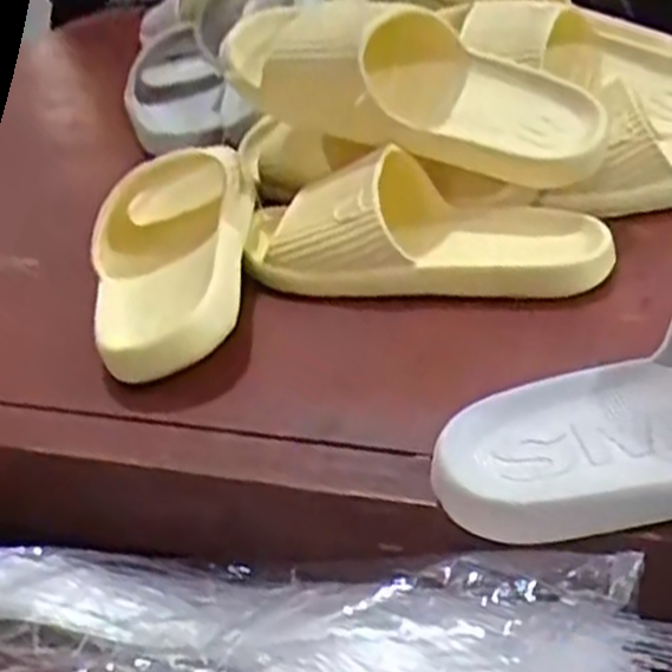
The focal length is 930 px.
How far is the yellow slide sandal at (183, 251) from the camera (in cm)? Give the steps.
Endpoints: (181, 149), (148, 383)
Physical size ≈ 15.3 cm
Size in the image = √((181 − 148)² + (383 − 149)²) = 236 px
Depth = focal length × physical size / size in the image = 930 × 15.3 / 236 = 60.3 cm
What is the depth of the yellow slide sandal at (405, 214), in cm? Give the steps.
Endpoints: (249, 231), (612, 235)
Physical size ≈ 23.1 cm
Size in the image = √((612 − 249)² + (235 − 231)²) = 363 px
Depth = focal length × physical size / size in the image = 930 × 23.1 / 363 = 59.2 cm
